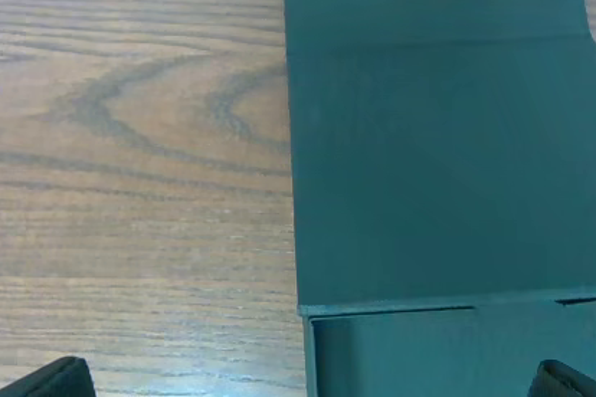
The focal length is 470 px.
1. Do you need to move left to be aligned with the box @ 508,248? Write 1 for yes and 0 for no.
0
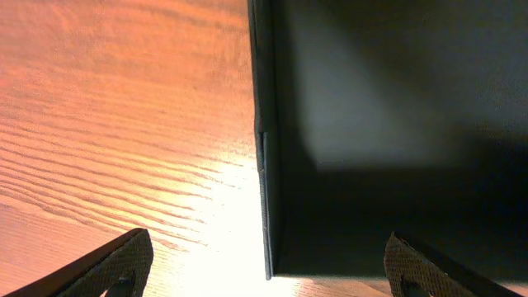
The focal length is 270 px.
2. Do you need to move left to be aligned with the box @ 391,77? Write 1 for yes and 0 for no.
0
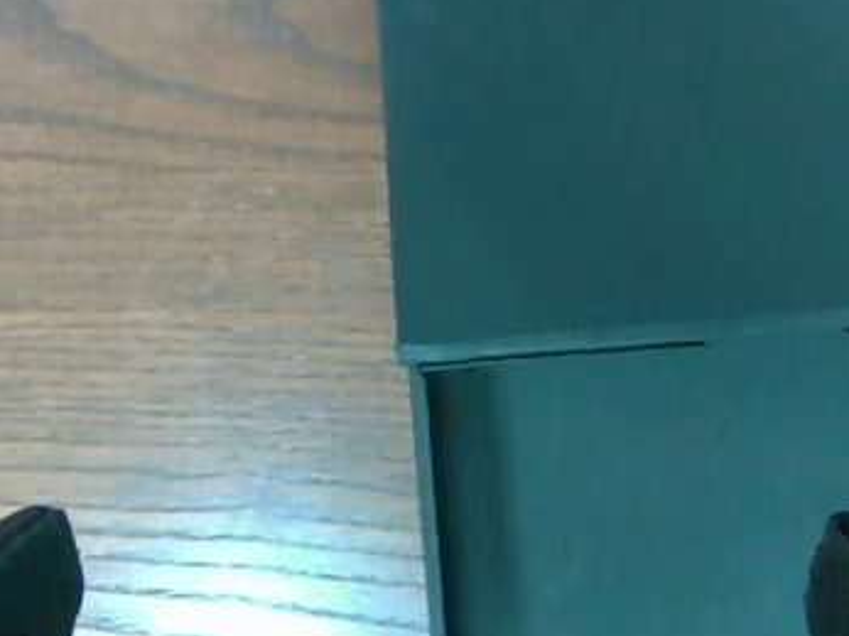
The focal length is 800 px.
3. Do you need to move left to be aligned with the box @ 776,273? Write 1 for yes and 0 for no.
0
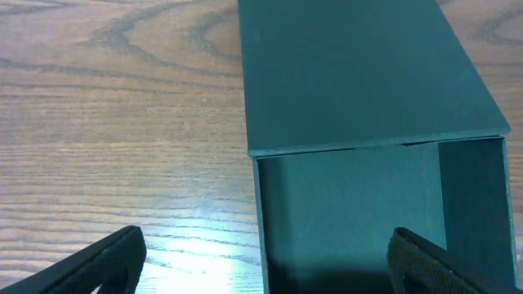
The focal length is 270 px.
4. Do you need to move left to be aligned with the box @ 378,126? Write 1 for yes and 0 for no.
0
